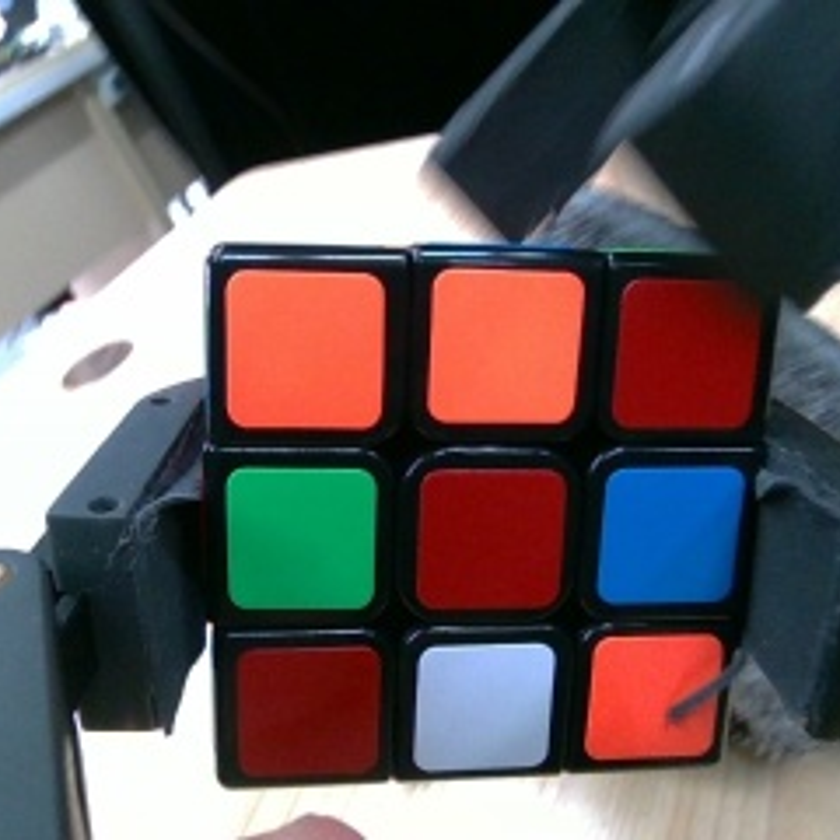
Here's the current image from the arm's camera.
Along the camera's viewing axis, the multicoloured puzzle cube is 84 mm out.
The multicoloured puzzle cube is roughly 62 mm across.
